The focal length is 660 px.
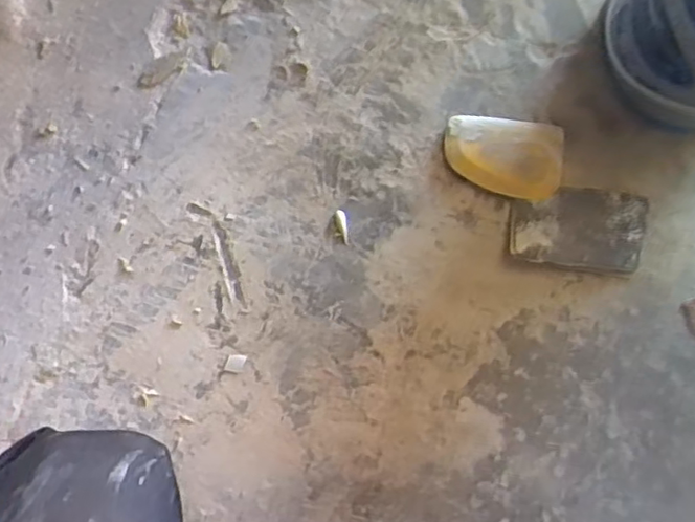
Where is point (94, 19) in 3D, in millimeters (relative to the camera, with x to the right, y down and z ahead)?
(-220, -210, 571)

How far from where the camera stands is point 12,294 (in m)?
0.572

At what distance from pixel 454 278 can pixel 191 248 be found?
230mm

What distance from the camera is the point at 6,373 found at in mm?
569

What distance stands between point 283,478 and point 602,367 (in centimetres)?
28.9

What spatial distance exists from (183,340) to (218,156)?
16.2 cm

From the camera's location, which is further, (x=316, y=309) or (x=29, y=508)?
(x=316, y=309)

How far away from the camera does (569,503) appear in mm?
560

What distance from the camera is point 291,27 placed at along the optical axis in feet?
1.879

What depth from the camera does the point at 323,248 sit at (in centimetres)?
57.0

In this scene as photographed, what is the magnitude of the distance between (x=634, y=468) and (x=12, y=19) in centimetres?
66.0

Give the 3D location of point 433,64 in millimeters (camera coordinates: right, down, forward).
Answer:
(75, -169, 567)

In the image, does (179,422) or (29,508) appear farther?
(179,422)

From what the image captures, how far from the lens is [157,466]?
19.00 inches

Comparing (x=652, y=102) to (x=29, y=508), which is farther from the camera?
(x=652, y=102)

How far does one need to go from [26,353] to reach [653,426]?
539mm

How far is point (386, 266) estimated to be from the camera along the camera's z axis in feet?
1.873

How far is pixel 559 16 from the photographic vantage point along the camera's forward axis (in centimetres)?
56.6

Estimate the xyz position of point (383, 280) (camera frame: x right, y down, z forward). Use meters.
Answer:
(0.031, 0.017, 0.570)

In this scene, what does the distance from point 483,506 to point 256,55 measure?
0.436 m

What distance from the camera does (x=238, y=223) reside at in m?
0.573
